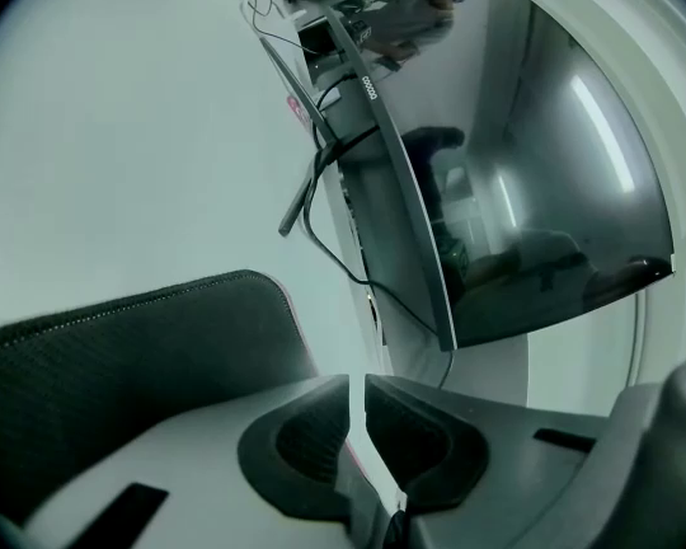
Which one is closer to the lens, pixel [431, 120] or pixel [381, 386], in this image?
Pixel [381, 386]
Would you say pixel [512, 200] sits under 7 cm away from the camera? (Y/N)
N
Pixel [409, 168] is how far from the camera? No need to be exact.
17 cm
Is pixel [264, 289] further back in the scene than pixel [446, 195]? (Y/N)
N
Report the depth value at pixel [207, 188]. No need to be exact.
10 cm
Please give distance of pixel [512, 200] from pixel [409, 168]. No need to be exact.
10 cm
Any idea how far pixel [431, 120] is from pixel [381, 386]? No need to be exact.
23 cm
